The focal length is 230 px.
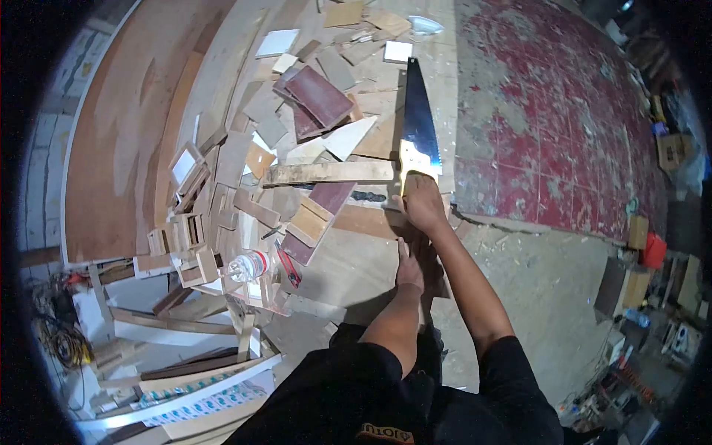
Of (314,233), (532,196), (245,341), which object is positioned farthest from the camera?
(245,341)

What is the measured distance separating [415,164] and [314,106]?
12.08 inches

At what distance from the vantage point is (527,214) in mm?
1112

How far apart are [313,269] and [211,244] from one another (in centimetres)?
41.7

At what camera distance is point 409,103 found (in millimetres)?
506

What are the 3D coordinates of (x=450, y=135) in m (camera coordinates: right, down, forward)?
(0.231, -0.266, 0.576)

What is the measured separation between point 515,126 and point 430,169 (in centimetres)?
100.2

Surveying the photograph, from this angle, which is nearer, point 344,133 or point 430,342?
point 344,133

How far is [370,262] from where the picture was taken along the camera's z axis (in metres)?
0.611

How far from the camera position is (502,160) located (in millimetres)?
1079

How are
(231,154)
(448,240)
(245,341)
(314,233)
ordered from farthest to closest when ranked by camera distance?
(245,341) > (231,154) > (314,233) > (448,240)

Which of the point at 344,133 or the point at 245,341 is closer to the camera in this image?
the point at 344,133

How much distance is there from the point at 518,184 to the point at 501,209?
183mm

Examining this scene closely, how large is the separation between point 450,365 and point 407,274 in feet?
3.905

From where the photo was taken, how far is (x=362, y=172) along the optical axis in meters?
0.591

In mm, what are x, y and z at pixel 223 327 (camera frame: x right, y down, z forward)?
(-1201, 809, 1492)

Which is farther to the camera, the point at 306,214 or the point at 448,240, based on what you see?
the point at 306,214

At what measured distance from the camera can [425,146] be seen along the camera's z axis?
0.512 metres

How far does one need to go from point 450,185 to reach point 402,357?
452 millimetres

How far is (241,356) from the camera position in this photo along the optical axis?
58.40 inches

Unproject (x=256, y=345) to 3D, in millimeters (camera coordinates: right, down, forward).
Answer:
(-932, 953, 1552)

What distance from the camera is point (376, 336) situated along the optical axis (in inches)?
11.14

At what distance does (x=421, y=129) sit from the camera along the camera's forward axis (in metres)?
0.510
